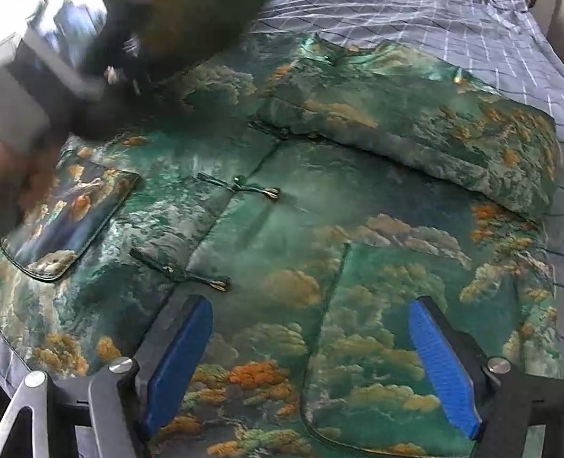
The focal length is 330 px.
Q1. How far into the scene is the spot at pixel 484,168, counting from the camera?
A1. 0.25 m.

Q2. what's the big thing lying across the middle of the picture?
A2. it's a jacket with a landscape-like pattern of clouds and trees.

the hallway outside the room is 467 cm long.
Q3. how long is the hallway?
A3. 467 cm

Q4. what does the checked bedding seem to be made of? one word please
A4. fabric

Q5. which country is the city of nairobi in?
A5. nairobi is in kenya.

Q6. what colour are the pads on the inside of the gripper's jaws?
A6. the pads are blue.

